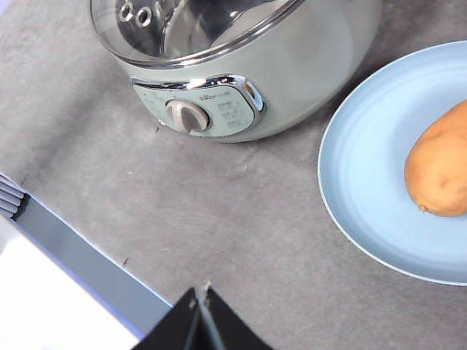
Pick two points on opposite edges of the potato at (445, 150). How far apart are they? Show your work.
Actual size ≈ 7.2 cm
Edges: (445, 114), (445, 215)
Size in the image = 215 - 114 = 101 px
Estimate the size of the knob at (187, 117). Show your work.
Actual size ≈ 3.9 cm
Edges: (166, 110), (208, 124)
Size in the image = √((208 - 166)² + (124 - 110)²) = 44 px
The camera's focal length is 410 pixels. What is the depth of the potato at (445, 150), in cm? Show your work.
Depth = focal length · actual size / size in the image = 410 · 7.2 / 101 = 29.2 cm
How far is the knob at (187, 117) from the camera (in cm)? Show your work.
Depth = focal length · actual size / size in the image = 410 · 3.9 / 44 = 36.3 cm
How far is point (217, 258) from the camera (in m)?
0.393
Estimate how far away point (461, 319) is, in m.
0.292
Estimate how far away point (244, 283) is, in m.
0.372
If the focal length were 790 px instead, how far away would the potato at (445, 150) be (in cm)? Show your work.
Depth = focal length · actual size / size in the image = 790 · 7.2 / 101 = 56.3 cm
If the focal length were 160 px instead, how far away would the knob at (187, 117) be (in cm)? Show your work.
Depth = focal length · actual size / size in the image = 160 · 3.9 / 44 = 14.2 cm
